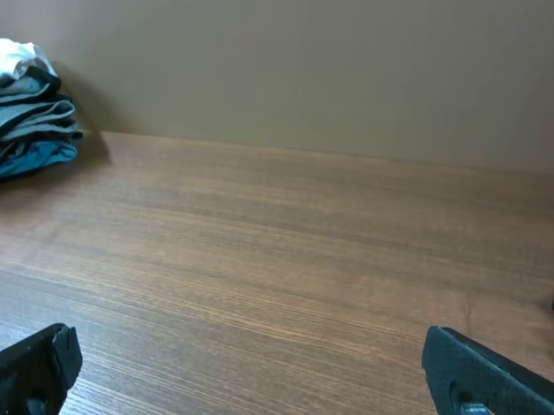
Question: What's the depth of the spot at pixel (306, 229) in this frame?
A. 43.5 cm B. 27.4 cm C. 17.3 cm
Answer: A.

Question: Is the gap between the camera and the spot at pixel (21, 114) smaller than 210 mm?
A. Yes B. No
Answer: B.

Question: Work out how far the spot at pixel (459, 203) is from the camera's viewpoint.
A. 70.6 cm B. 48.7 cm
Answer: B.

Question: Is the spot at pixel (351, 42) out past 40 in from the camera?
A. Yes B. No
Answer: B.

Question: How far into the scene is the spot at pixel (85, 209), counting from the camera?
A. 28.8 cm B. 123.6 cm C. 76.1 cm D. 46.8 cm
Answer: D.

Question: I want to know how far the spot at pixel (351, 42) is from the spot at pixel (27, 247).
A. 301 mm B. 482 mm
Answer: B.

